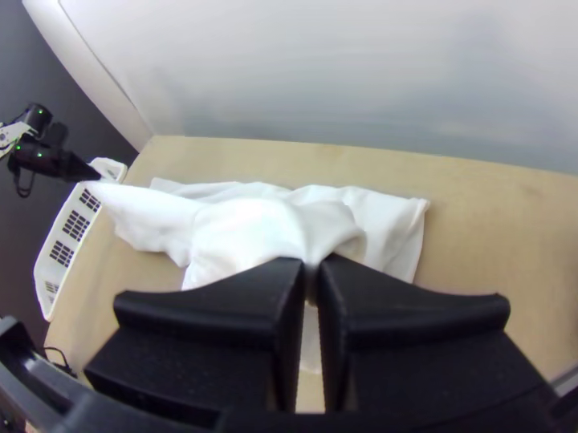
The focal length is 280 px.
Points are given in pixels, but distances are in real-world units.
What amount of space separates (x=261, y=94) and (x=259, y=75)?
5.4 centimetres

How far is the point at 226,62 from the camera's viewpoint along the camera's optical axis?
0.53 m

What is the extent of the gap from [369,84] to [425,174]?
0.20 m

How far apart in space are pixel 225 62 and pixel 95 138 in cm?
128.5

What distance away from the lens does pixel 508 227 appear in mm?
246

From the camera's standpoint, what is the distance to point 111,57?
0.70m

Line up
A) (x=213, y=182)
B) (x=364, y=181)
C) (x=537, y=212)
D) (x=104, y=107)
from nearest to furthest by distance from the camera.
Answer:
(x=537, y=212), (x=364, y=181), (x=213, y=182), (x=104, y=107)

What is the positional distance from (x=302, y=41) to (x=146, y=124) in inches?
37.16

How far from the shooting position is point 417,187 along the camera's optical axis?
1.066ft

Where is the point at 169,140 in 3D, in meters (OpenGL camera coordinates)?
(-0.322, 0.193, -0.668)

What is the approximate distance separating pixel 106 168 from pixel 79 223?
28.1 centimetres

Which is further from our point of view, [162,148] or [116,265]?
[162,148]

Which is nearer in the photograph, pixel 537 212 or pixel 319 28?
pixel 537 212

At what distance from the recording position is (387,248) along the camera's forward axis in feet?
0.97

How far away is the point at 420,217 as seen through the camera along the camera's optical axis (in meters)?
0.30

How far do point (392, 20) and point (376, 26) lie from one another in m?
0.03

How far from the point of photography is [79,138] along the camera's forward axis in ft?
3.99

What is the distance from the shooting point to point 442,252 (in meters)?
0.27

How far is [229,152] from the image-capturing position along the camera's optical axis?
519 mm

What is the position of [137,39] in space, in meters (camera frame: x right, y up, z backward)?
(-0.440, 0.470, -0.565)

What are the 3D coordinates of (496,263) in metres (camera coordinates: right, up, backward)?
(0.224, -0.059, -0.237)

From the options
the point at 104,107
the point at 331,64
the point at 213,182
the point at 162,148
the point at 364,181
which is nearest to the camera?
the point at 364,181

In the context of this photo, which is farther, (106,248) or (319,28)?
(106,248)
